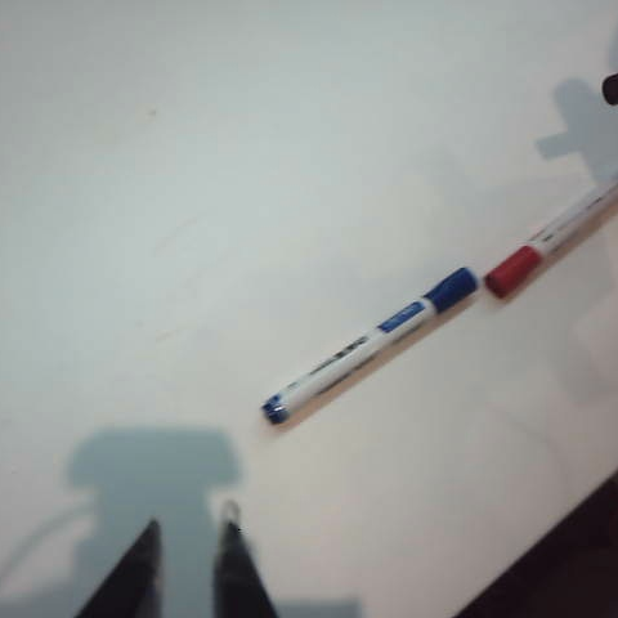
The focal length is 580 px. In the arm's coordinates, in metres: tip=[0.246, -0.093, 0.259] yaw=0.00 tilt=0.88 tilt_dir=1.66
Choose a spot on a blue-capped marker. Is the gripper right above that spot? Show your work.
Blue-capped marker: at (368, 344)
Going straight down, the gripper lands at: (270, 542)
Gap right in the image ≈ 0.055 m
Gap up in the image ≈ 0.106 m
Image right, in the arm's axes = (cos(yaw), sin(yaw)) = (cos(0.00), sin(0.00)) = (1.000, 0.000)
Image up, in the arm's axes = (-sin(yaw), cos(yaw)) = (0.000, 1.000)
Move = gap right * image right + gap up * image up = 0.055 * (1.000, 0.000) + 0.106 * (0.000, 1.000) = (0.055, 0.106) m
Goal = tip + move = (0.246, -0.093) + (0.055, 0.106) = (0.301, 0.013) m
Distance to move = sqrt(0.055^2 + 0.106^2) = 0.119 m
Lined up (within 0.02 m)? 0.119 >= 0.02, so no
